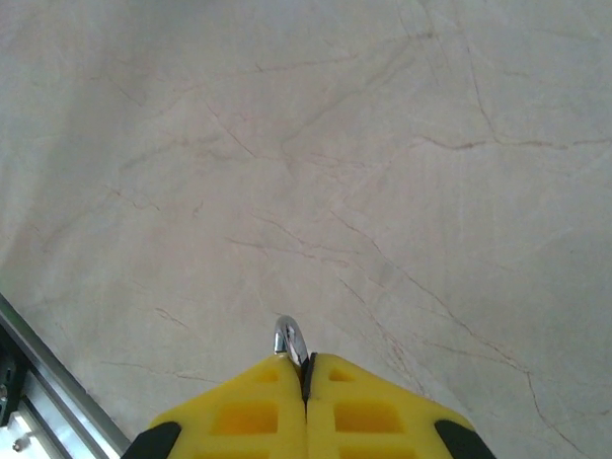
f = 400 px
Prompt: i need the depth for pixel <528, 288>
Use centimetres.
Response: 14.7 centimetres

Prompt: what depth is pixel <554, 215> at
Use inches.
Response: 5.7 inches

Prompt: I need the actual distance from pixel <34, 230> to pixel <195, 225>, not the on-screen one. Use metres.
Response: 0.222 metres

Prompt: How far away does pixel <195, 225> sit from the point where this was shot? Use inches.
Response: 9.7 inches

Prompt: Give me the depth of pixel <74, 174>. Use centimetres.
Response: 33.5 centimetres

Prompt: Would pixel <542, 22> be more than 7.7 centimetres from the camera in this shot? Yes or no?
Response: Yes

